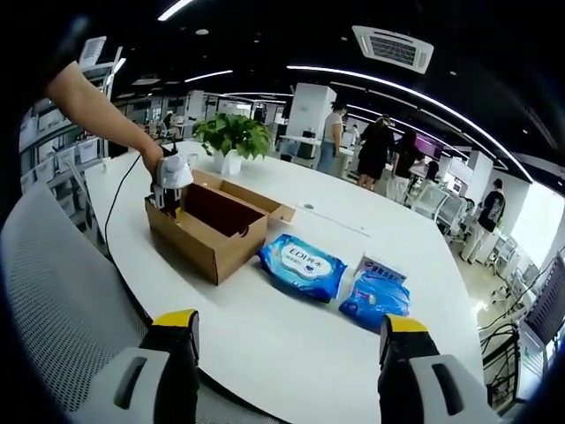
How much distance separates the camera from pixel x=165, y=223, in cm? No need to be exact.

34 cm or so.

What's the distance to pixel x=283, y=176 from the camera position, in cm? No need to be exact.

Pixel x=283, y=176 sits about 97 cm away.

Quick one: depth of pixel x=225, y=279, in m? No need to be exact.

It's 0.34 m away.

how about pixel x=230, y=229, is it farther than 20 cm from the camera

yes

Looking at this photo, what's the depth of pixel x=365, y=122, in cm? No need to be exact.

Somewhere near 531 cm.

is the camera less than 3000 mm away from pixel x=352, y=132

no

